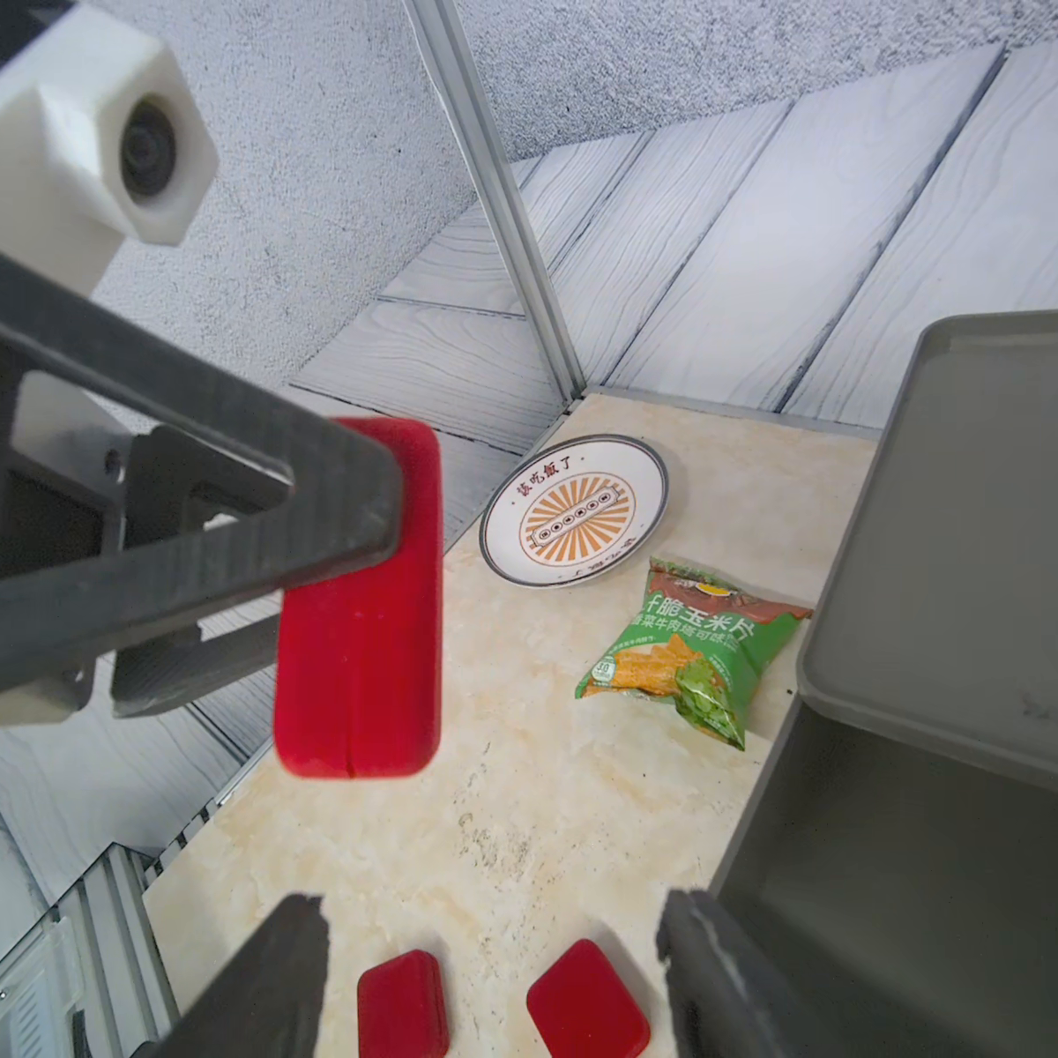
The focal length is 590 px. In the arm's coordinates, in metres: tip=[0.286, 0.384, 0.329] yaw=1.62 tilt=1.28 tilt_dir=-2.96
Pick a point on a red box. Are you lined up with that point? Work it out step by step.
Red box: at (402, 1001)
Spot straight below the gripper: (652, 1029)
Offset right in the picture ≈ -0.198 m
Offset up in the picture ≈ 0.054 m
Picture right, in the arm's axes = (cos(yaw), sin(yaw)) = (cos(1.62), sin(1.62)) = (-0.049, 0.999)
Picture up, in the arm's axes = (-sin(yaw), cos(yaw)) = (-0.999, -0.049)
Move = offset right * picture right + offset up * picture up = -0.198 * (-0.049, 0.999) + 0.054 * (-0.999, -0.049) = (-0.044, -0.200) m
Target = tip + move = (0.286, 0.384) + (-0.044, -0.200) = (0.242, 0.184) m
Length of the move = sqrt((-0.044)^2 + (-0.200)^2) = 0.205 m
Lined up (within 0.02 m)? 0.205 >= 0.02, so no
